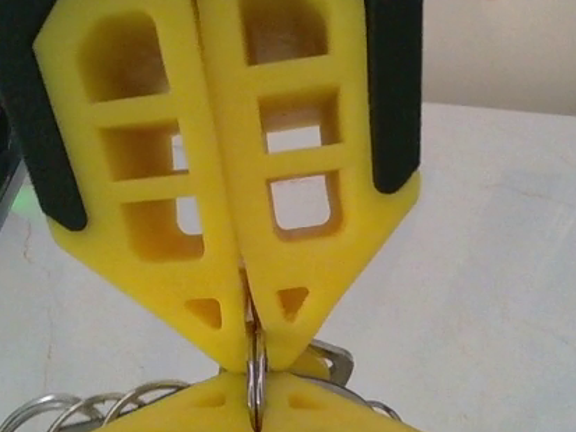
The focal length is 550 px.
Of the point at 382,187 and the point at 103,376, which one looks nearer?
the point at 382,187

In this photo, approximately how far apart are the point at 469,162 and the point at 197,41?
0.53m

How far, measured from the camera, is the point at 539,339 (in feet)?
1.20

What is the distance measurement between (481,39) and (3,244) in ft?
1.98

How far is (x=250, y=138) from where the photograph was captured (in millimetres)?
70

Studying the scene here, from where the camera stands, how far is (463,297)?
387 millimetres

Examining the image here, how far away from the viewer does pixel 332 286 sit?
3.16 inches

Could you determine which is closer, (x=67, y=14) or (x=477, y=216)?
(x=67, y=14)

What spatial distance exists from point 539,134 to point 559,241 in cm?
21.8

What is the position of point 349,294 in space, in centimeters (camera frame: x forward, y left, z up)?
(37.0, -4.0, -5.2)

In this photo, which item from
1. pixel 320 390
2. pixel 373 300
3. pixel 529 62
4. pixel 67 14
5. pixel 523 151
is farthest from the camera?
pixel 529 62

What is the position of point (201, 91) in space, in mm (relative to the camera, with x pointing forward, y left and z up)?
(66, 11, 15)

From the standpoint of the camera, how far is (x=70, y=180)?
0.233ft

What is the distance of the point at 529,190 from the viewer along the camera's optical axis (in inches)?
20.80

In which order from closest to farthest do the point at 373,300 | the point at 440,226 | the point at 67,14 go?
the point at 67,14
the point at 373,300
the point at 440,226

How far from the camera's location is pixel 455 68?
0.71 meters

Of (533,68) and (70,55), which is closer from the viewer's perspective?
(70,55)

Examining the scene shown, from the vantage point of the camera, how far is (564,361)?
354mm

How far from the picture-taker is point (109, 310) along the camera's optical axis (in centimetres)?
32.0

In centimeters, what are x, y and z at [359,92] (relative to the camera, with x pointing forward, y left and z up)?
(6.8, -0.9, 1.5)

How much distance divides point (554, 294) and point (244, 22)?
40.0 centimetres

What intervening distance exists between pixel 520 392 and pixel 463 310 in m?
0.07

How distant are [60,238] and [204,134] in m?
0.03
